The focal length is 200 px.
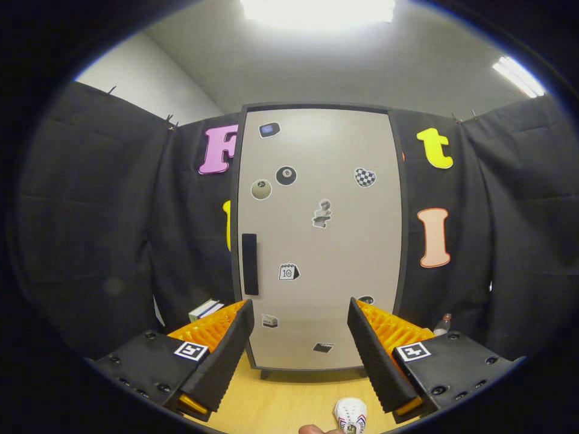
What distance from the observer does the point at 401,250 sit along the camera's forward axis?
36.9 centimetres

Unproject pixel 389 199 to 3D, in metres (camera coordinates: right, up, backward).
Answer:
(0.209, 0.045, -0.376)

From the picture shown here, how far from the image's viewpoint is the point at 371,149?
0.386 meters

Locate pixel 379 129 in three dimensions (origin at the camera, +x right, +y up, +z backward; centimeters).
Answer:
(20.2, 23.8, -38.5)

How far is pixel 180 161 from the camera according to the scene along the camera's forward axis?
983 mm

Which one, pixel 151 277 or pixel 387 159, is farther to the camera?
pixel 151 277

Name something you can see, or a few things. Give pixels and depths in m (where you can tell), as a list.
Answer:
- wooden table [289, 401]
- small bottle [443, 325]: 0.488 m
- dark vertical handle [249, 264]: 0.388 m
- small white shoe [351, 415]
- shoe cabinet [320, 242]: 0.393 m
- white box [205, 308]: 0.610 m

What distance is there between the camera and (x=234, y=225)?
0.416 metres

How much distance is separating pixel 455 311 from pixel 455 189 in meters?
0.739

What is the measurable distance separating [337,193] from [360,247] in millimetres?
136

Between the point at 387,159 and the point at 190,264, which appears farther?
the point at 190,264

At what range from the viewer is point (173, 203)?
3.067 ft

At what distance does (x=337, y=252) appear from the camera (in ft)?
1.274

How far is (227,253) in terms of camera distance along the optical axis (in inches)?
34.17

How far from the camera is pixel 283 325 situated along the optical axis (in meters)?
0.402

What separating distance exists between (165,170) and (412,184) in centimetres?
130.2

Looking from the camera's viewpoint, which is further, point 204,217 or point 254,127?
point 204,217

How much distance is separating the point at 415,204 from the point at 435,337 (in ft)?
2.769
